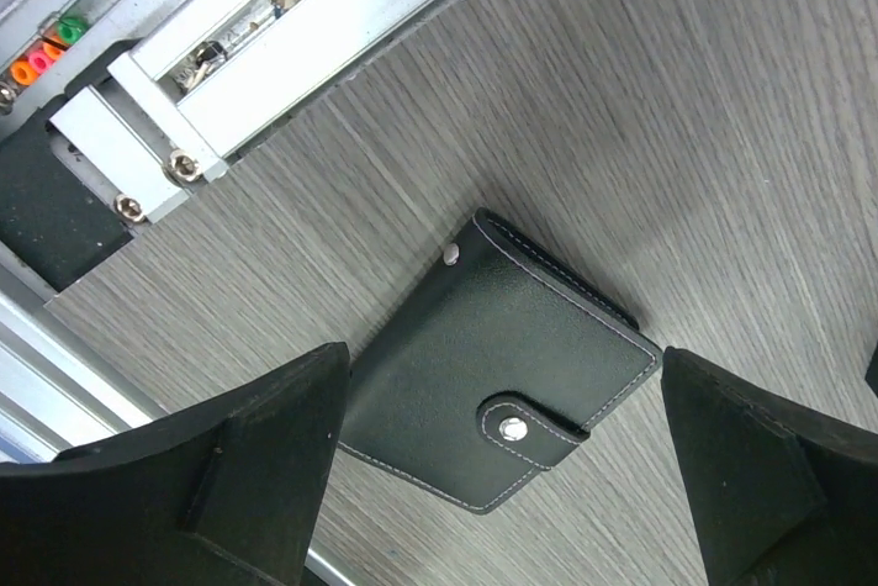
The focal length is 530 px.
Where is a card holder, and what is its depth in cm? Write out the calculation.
Location: (507, 357)
Opposite edges: (397, 310), (572, 450)
Size in the image = sqrt((572 - 397)^2 + (450 - 310)^2) = 224 px
Physical size ≈ 8.0 cm
Depth = focal length * physical size / size in the image = 530 * 8.0 / 224 = 18.9 cm
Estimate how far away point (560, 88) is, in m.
0.153
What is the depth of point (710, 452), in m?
0.113
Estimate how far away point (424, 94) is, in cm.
15.5
